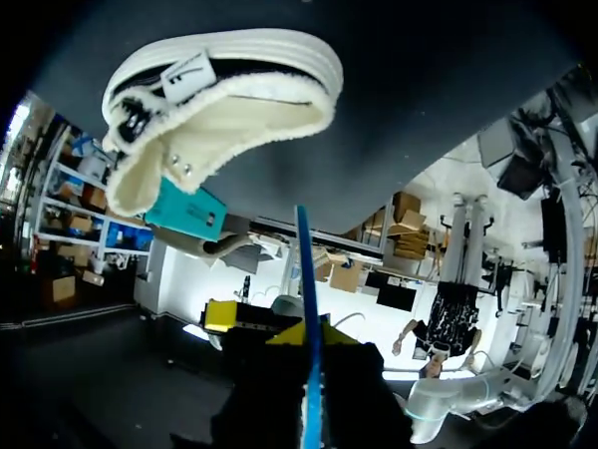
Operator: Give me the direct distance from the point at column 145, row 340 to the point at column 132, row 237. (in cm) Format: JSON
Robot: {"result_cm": 251.4}
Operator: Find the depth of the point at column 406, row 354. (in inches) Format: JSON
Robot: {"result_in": 119.9}
